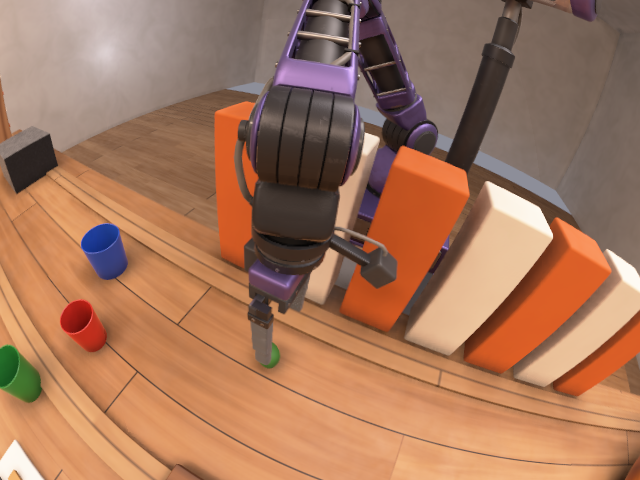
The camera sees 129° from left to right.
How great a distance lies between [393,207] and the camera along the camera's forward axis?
1.124 ft

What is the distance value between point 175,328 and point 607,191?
5.077 meters

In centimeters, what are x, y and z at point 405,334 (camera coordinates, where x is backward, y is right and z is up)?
(-47.8, 15.5, -17.1)

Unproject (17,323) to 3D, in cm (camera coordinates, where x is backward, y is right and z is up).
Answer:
(-30.3, -58.4, -16.1)

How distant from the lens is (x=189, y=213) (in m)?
1.886

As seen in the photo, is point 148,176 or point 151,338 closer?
point 151,338

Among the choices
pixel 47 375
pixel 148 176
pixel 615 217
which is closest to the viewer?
pixel 47 375

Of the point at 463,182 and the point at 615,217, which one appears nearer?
the point at 463,182

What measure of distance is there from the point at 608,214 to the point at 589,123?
6.923ft

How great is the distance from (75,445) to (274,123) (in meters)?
0.494

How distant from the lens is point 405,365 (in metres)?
0.432

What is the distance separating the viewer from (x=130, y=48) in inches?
100.09

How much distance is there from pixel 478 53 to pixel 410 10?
54.72 inches

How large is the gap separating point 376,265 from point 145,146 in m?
3.244

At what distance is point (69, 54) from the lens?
5.899 feet

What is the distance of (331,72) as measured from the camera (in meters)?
0.176

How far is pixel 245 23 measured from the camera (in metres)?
4.262

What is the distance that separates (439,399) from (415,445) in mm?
94

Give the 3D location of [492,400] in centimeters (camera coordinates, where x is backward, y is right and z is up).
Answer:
(-38.7, 31.0, -28.9)

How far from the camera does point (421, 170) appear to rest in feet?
1.020

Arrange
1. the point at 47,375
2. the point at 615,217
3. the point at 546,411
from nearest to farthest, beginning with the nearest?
the point at 47,375 → the point at 546,411 → the point at 615,217

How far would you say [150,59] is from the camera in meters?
2.943

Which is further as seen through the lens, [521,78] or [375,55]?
[521,78]
